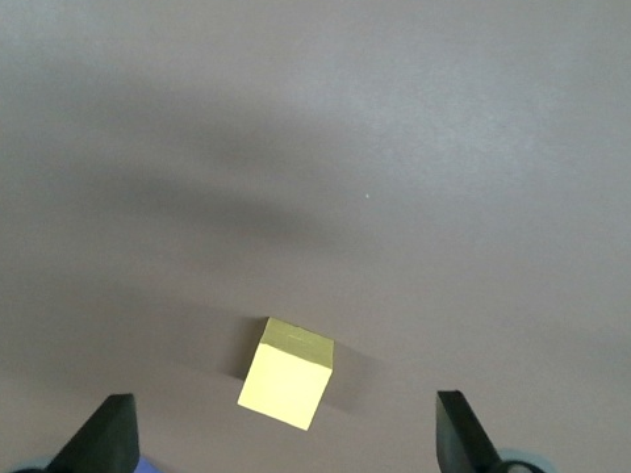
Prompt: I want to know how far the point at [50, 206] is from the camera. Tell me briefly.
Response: About 18.0 inches.

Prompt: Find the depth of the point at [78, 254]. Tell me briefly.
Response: Roughly 18.3 inches from the viewpoint.

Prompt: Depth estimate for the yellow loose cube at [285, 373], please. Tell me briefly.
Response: About 16.5 inches.

